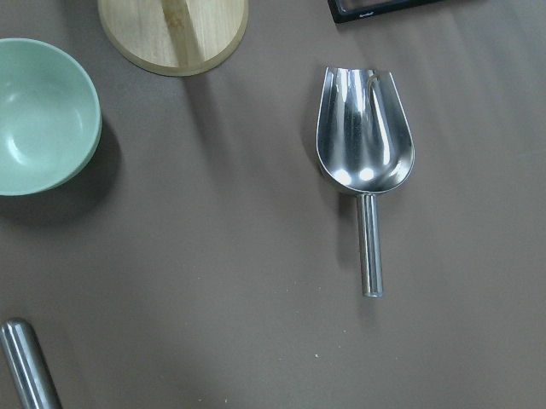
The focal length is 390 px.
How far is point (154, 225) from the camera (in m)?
0.385
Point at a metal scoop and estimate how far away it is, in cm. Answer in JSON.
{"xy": [364, 145], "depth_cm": 39.4}
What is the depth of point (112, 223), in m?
0.380
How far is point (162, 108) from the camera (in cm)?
39.7
